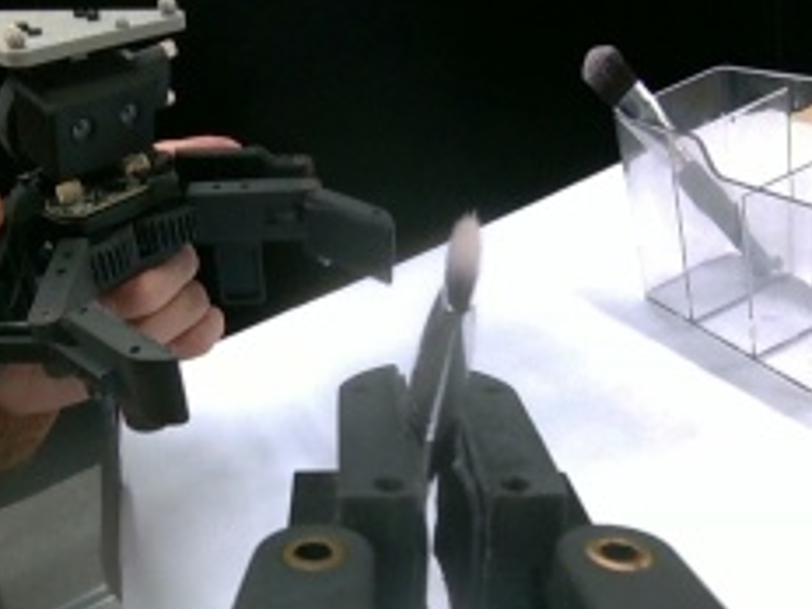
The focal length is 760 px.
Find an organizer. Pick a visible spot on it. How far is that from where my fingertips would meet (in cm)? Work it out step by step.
Where the fingertips would meet: at (412, 441), depth ≈ 11.2 cm
Organizer: at (799, 173), depth ≈ 29.0 cm
Forward = object depth - fingertip depth = 29.0 - 11.2 = 17.8 cm
Right of the fingertips ≈ 16.4 cm
Down from the fingertips ≈ -9.0 cm
Straight-line distance = sqrt(forward^2 + right^2 + down^2) = sqrt(17.8^2 + 16.4^2 + (-9.0)^2) = 25.8 cm
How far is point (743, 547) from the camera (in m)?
0.258
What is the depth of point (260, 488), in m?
0.381
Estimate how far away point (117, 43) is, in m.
0.245
